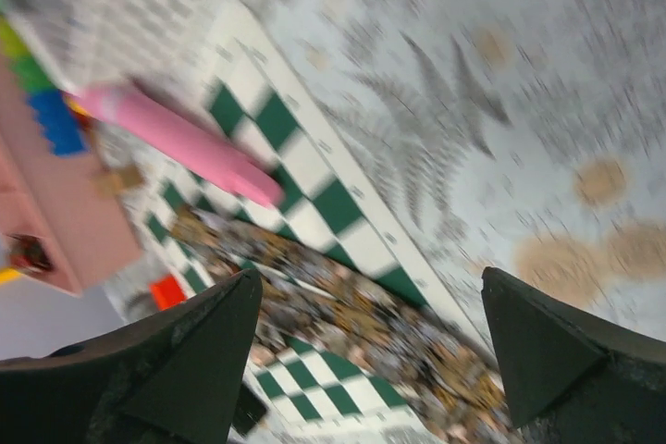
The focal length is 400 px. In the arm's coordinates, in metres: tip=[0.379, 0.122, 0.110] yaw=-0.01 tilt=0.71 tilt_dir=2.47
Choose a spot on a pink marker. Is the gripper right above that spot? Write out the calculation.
Pink marker: pixel (119, 105)
Where the gripper would land: (472, 192)
Offset right in the image ≈ -0.289 m
Offset up in the image ≈ 0.027 m
Image right, in the arm's axes = (cos(yaw), sin(yaw)) = (cos(-0.01), sin(-0.01)) = (1.000, -0.010)
Image up, in the arm's axes = (-sin(yaw), cos(yaw)) = (0.010, 1.000)
Move = offset right × image right + offset up × image up = -0.289 × (1.000, -0.010) + 0.027 × (0.010, 1.000) = (-0.289, 0.030) m
Target = tip + move = (0.379, 0.122) + (-0.289, 0.030) = (0.090, 0.152) m
Distance to move = √((-0.289)² + 0.030²) = 0.291 m
Lined up (within 0.02 m)? 0.291 ≥ 0.02, so no
